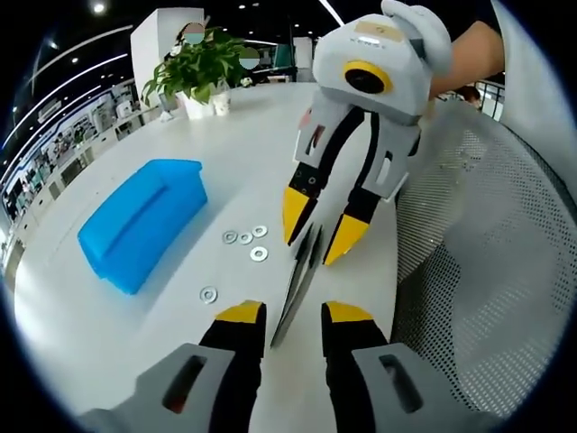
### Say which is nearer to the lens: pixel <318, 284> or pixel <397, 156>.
pixel <397, 156>

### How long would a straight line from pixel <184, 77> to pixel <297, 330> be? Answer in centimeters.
68.5

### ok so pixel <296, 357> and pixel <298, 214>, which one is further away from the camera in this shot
pixel <298, 214>

